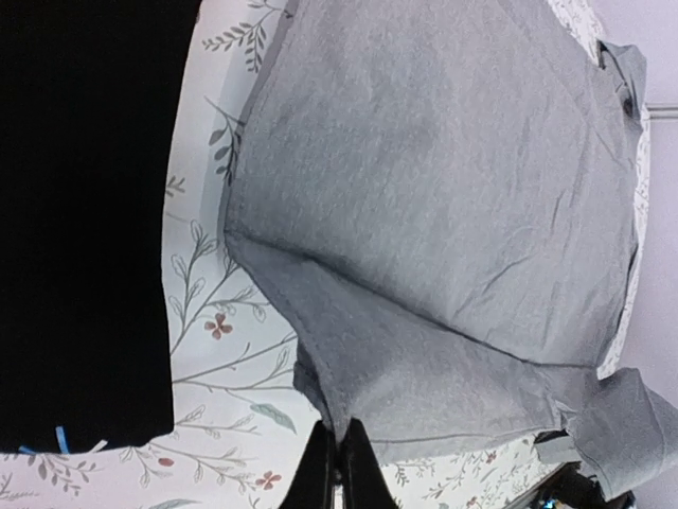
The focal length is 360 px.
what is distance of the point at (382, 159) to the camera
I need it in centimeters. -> 18.2 cm.
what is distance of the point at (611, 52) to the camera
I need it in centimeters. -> 34.3 cm.
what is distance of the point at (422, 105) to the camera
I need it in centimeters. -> 18.9 cm.
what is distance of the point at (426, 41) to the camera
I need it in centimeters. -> 18.8 cm.
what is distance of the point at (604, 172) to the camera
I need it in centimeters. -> 34.2 cm.
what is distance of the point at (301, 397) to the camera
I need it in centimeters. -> 18.3 cm.
